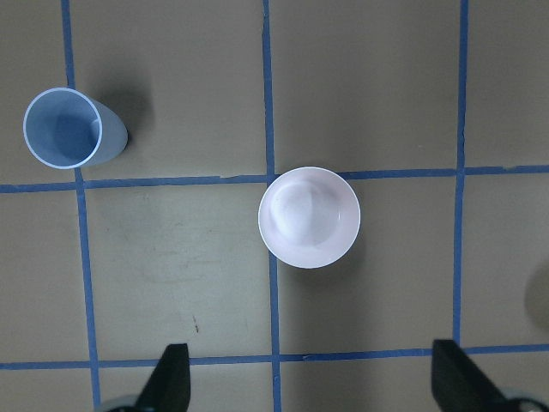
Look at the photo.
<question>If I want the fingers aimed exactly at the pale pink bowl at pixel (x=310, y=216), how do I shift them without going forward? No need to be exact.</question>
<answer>right by 1 in / up by 0 in</answer>
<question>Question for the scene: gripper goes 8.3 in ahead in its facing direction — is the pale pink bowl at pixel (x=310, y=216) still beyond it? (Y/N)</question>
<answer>Y</answer>
